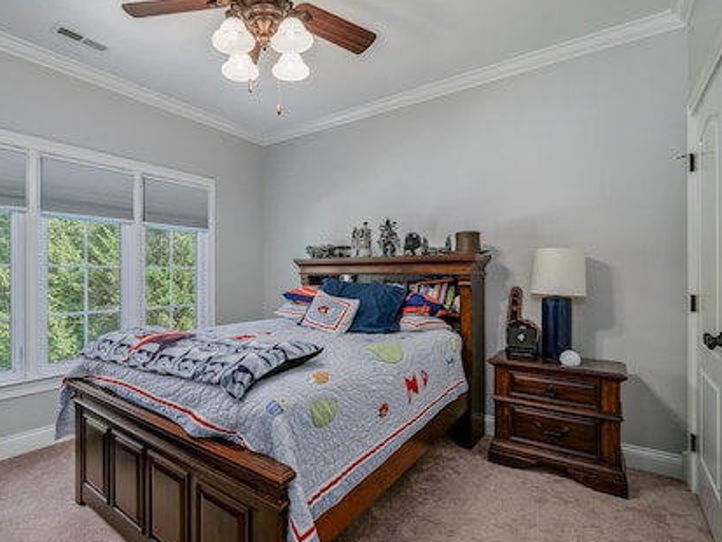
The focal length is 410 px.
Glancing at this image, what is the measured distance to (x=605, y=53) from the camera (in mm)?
3030

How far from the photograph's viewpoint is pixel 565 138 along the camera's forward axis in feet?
10.3

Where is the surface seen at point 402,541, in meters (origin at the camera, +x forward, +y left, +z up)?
(1.96, -0.16, -1.24)

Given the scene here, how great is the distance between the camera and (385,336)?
2.71 metres

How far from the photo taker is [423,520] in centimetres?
215

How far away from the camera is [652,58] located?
292 centimetres

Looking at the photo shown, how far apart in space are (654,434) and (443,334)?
1380mm

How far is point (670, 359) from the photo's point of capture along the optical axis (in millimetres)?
2867

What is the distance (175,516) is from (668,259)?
3.06 m

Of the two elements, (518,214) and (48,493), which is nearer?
(48,493)

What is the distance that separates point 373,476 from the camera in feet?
5.78

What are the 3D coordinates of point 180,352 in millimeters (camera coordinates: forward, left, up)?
(1689, 806, -358)

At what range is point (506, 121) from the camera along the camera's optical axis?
3.33 metres

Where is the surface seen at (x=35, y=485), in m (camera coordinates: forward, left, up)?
(2.10, 1.91, -1.26)

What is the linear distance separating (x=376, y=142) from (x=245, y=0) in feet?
7.43

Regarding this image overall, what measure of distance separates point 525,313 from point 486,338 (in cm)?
33

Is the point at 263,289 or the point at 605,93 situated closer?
the point at 605,93

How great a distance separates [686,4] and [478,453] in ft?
9.62

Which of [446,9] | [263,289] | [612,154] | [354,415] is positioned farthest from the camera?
[263,289]

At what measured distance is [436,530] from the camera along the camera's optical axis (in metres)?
2.07

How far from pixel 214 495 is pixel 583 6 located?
3.20 m

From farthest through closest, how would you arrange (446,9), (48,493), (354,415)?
(446,9), (48,493), (354,415)
